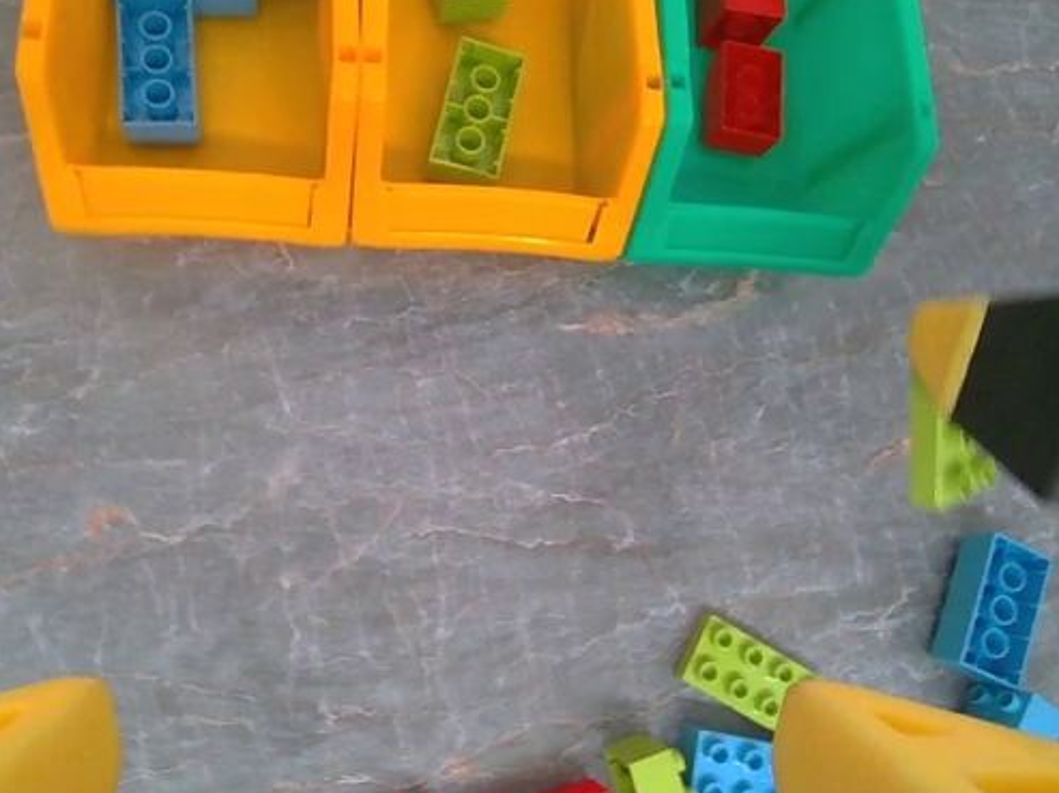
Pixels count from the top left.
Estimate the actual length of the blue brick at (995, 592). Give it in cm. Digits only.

6.6

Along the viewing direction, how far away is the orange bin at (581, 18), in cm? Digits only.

40.4

